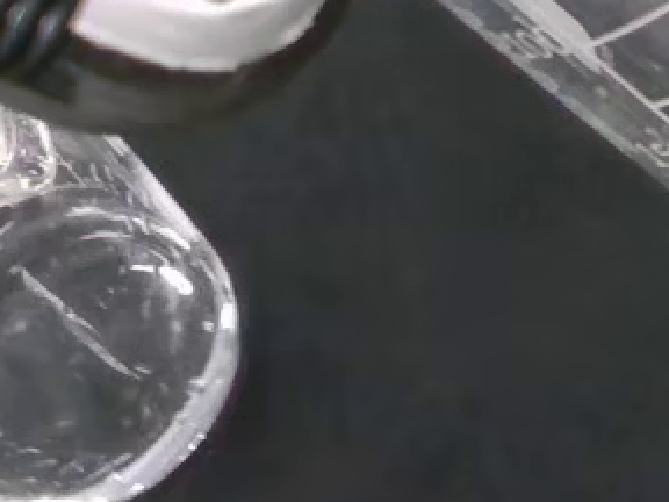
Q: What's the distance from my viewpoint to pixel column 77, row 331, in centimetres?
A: Pixel column 77, row 331 sits about 23.3 centimetres away.
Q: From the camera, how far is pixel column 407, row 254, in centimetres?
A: It's roughly 27.0 centimetres from the lens.
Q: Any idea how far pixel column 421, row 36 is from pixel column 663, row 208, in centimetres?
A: Estimated: 6.6 centimetres.
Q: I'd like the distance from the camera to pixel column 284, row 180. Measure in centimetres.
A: 28.6 centimetres.
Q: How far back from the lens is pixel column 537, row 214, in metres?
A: 0.266 metres.
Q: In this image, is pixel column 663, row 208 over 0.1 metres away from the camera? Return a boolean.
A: True
